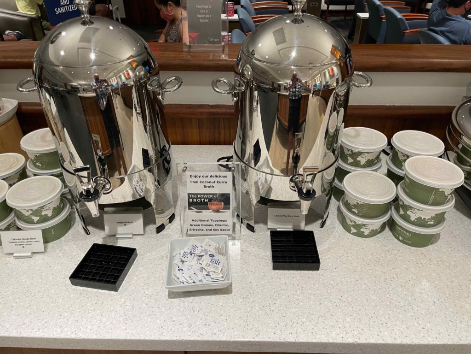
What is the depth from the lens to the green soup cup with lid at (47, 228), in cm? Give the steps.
Edges: (16, 226), (70, 205)
Real size across the view ≈ 13.3 cm
Size in the image = √((70 − 16)² + (226 − 205)²) = 58 px
Focal length ≈ 350 px
Distance from the camera = focal length × real size ÷ size in the image = 350 × 13.3 ÷ 58 = 80.3 cm
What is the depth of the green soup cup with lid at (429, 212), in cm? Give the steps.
Edges: (396, 189), (454, 204)
Real size across the view ≈ 13.1 cm
Size in the image = √((454 − 396)² + (204 − 189)²) = 60 px
Distance from the camera = focal length × real size ÷ size in the image = 350 × 13.1 ÷ 60 = 76.4 cm
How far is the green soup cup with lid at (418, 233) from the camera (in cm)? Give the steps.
Edges: (389, 220), (439, 236)
Real size across the view ≈ 12.0 cm
Size in the image = √((439 − 389)² + (236 − 220)²) = 52 px
Distance from the camera = focal length × real size ÷ size in the image = 350 × 12.0 ÷ 52 = 80.8 cm
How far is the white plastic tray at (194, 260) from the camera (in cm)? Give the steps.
Edges: (167, 263), (230, 263)
Real size across the view ≈ 12.6 cm
Size in the image = 230 − 167 = 63 px
Distance from the camera = focal length × real size ÷ size in the image = 350 × 12.6 ÷ 63 = 70.0 cm
